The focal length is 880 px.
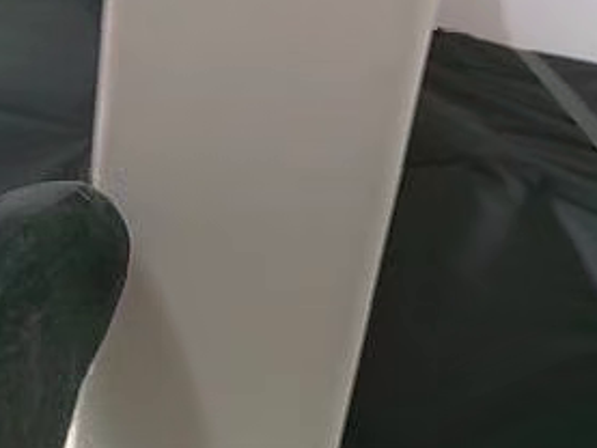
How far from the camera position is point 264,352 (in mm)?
114

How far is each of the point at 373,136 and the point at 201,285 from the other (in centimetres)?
2.8

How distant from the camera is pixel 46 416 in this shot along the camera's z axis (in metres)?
0.08

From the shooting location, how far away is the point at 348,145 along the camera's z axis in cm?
10.3

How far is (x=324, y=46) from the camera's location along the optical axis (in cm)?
9.8

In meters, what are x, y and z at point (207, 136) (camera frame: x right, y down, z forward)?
(-0.011, -0.010, 0.103)

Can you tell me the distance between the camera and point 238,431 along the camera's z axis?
11.9 cm

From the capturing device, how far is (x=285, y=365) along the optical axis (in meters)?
0.12

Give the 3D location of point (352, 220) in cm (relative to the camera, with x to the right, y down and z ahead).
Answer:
(0.7, -0.1, 10.8)

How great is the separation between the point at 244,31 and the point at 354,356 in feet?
0.15

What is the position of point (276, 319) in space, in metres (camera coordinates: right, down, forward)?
(-0.003, 0.012, 0.113)

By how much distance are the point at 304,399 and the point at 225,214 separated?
28 mm

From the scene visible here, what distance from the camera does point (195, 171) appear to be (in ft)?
0.34

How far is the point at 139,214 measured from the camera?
0.11 metres

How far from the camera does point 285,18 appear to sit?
0.317 feet
